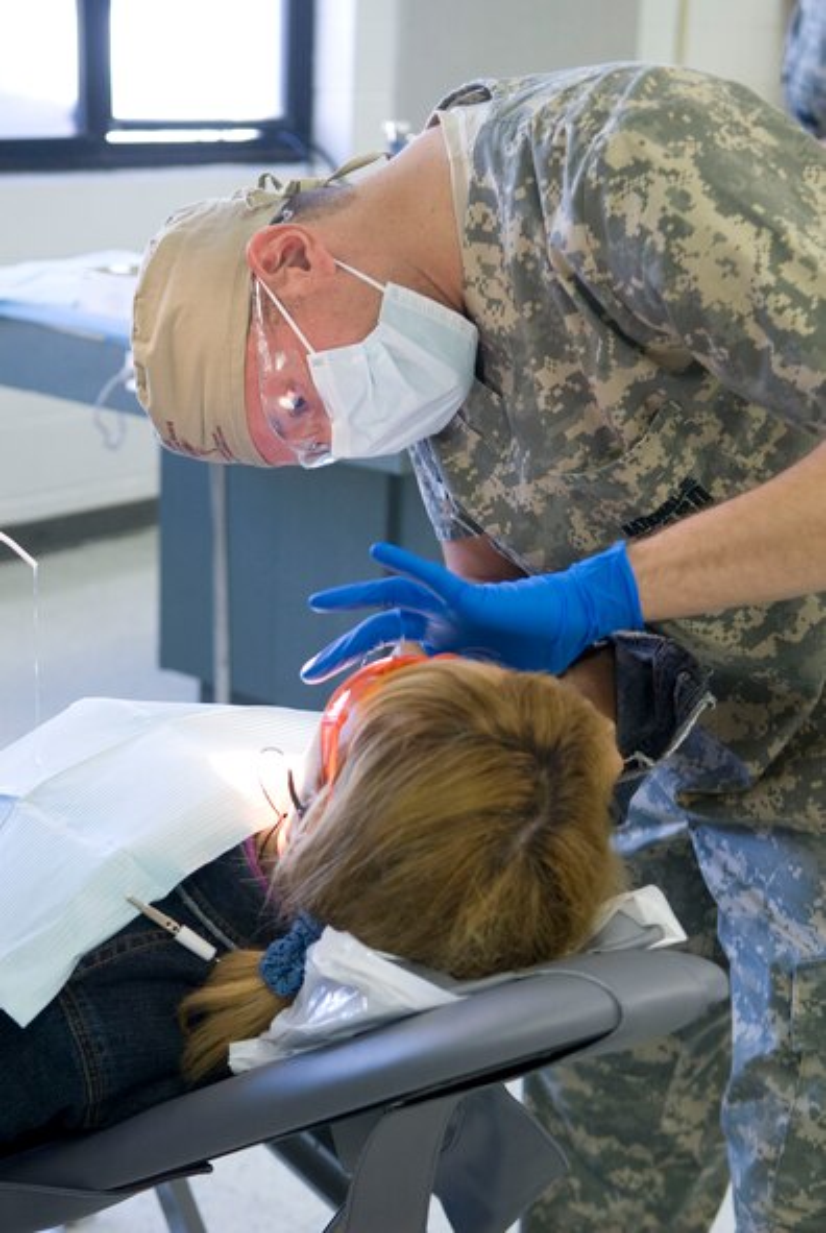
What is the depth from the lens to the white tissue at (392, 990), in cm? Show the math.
Opposite edges: (229, 1050), (677, 918)
Physical size across the view ≈ 32.5 cm
Apparent size = sqrt((677 - 229)^2 + (1050 - 918)^2) = 467 px
Focal length ≈ 1730 px
Depth = focal length * physical size / apparent size = 1730 * 32.5 / 467 = 120.4 cm
